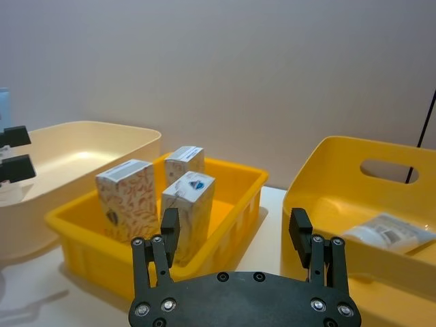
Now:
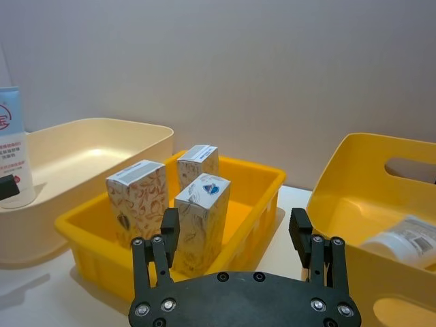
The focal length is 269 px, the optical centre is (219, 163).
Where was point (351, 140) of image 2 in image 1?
[329, 142]
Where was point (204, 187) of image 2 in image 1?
[190, 183]
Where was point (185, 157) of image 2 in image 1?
[172, 157]
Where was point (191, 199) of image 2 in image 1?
[177, 193]
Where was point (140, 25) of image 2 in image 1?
[129, 31]
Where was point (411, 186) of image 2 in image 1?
[383, 185]
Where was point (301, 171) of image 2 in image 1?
[283, 172]
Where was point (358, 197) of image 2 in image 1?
[336, 196]
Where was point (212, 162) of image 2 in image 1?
[198, 162]
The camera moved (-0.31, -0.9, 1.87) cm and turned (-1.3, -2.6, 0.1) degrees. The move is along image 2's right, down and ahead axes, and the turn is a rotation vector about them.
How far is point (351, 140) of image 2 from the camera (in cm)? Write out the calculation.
In image 1: (329, 142)
Lens distortion: small
Without the rotation = (329, 142) rotated by (1.3, 2.6, -0.1) degrees = (344, 135)
Shift in x = 344 − 351 = -7 px, too small to triangulate
Estimated depth ≈ 40.5 cm
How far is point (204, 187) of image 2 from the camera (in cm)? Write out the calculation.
In image 1: (190, 183)
Lens distortion: small
Without the rotation = (190, 183) rotated by (1.3, 2.6, -0.1) degrees = (202, 177)
Shift in y = 177 − 187 = -10 px
Pixels from centre = 177 − 163 = 14 px
Depth = (focal length × move down − pixels from centre × move ahead) / shift = (269 × (-0.9) − 14 × 1.87) / (-10) = (-242.1 − 26.18) / (-10) = -268.28 / (-10) = 26.8 cm
